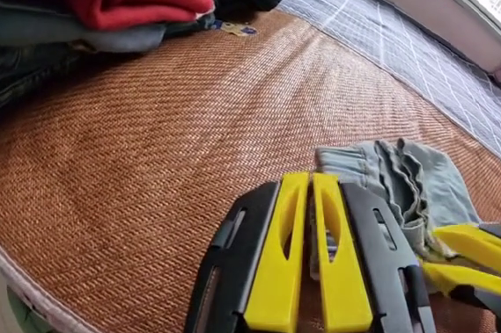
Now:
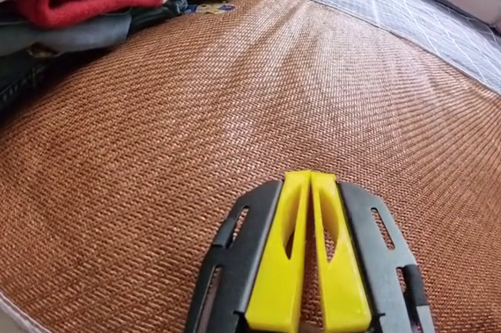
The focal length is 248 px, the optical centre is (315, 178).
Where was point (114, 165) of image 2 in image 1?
[144, 168]
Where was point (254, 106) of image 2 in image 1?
[265, 134]
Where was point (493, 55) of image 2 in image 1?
[486, 105]
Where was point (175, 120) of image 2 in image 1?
[199, 137]
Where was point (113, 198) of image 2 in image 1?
[142, 196]
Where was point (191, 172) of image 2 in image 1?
[210, 185]
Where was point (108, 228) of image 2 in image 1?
[136, 222]
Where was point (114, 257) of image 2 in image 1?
[139, 247]
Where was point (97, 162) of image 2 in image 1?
[129, 163]
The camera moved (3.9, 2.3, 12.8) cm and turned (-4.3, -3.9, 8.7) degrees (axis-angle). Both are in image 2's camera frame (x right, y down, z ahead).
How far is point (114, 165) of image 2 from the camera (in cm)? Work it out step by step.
Match in image 1: (144, 168)
Lens distortion: too large to triangulate
Depth ≈ 41.9 cm
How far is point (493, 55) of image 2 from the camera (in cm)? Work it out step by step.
Match in image 1: (486, 105)
Lens distortion: too large to triangulate
Depth ≈ 294.0 cm
